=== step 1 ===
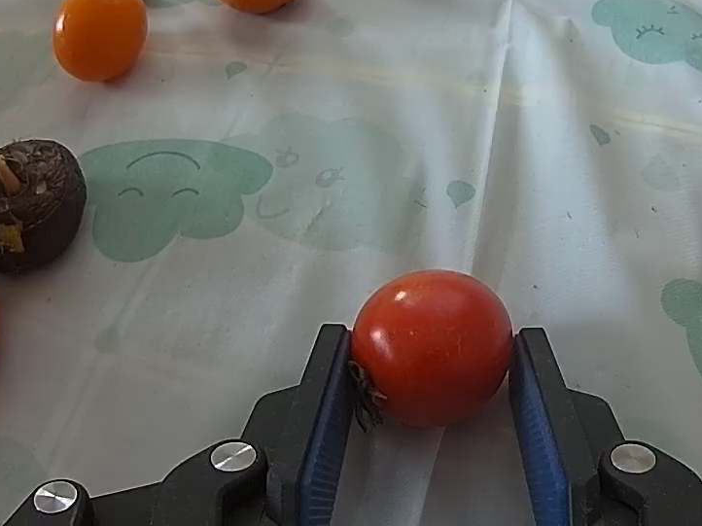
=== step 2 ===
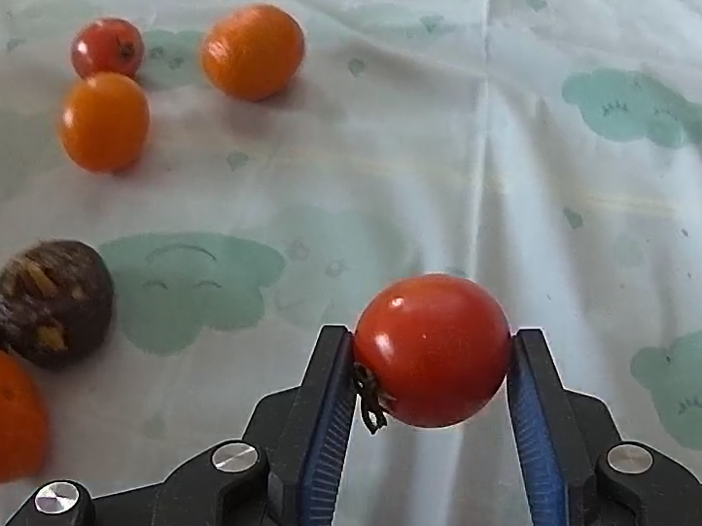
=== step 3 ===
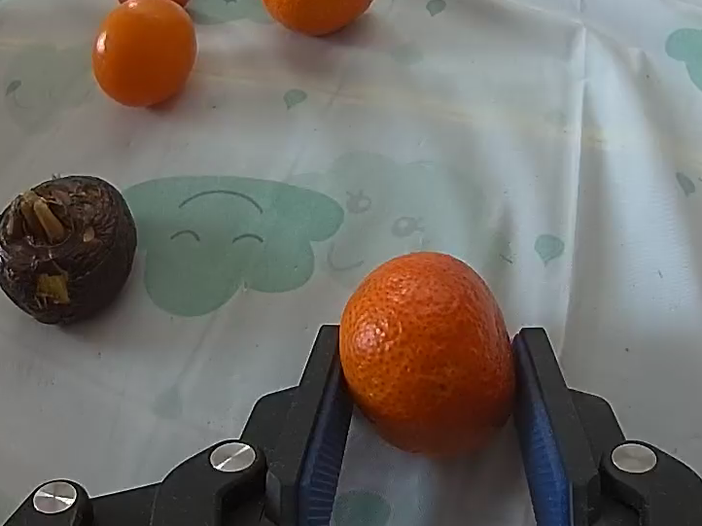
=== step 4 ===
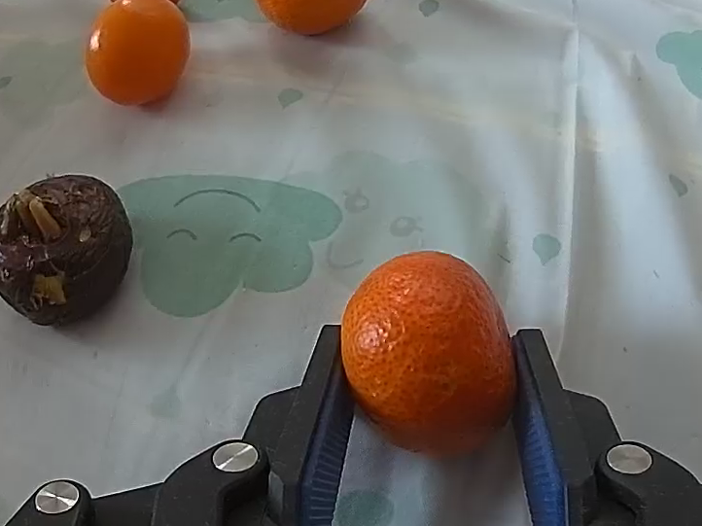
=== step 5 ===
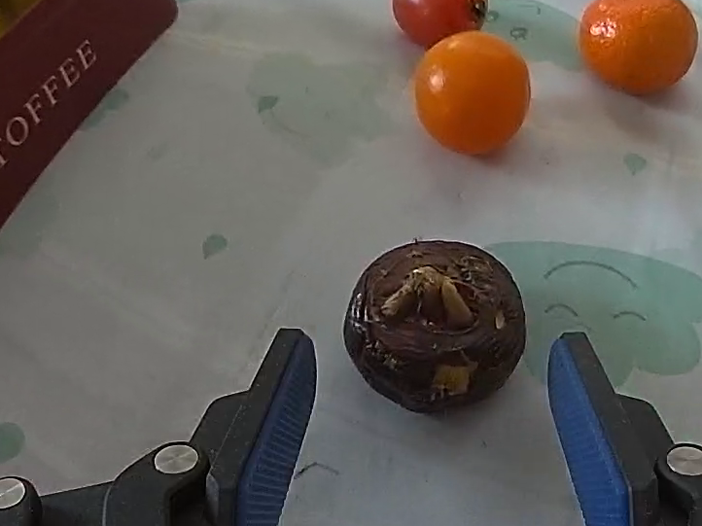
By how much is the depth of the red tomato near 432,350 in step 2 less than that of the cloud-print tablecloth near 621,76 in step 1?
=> 86 mm.
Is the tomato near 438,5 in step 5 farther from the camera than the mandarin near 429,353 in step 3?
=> Yep.
